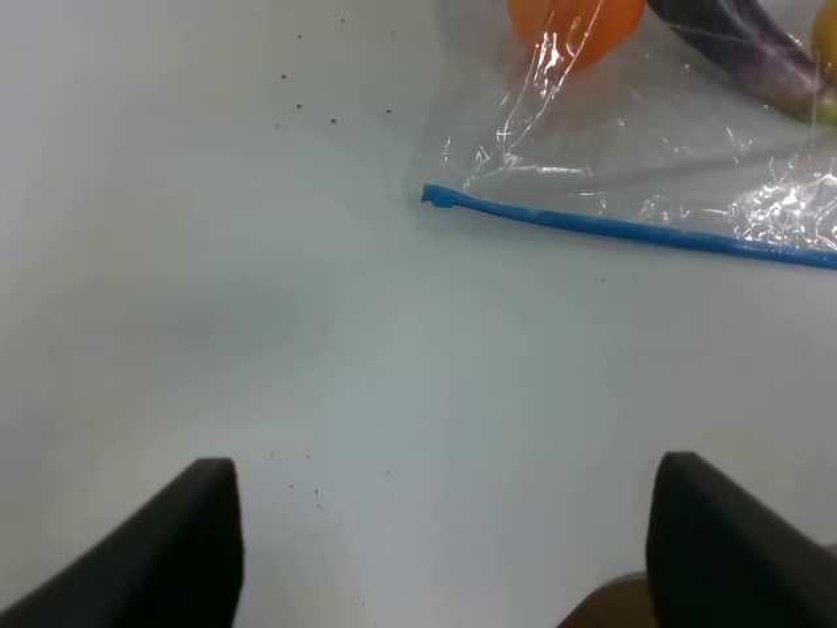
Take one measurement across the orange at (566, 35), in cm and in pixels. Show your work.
Actual size ≈ 6.1 cm
Edges: (517, 35), (628, 35)
Size in the image = 628 - 517 = 111 px
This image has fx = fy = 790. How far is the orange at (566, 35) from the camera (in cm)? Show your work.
Distance = focal length * actual size / size in the image = 790 * 6.1 / 111 = 43.4 cm
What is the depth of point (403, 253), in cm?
42.0
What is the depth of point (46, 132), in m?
0.44
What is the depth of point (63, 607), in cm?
7.5
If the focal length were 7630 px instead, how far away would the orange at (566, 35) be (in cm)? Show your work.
Distance = focal length * actual size / size in the image = 7630 * 6.1 / 111 = 419.3 cm
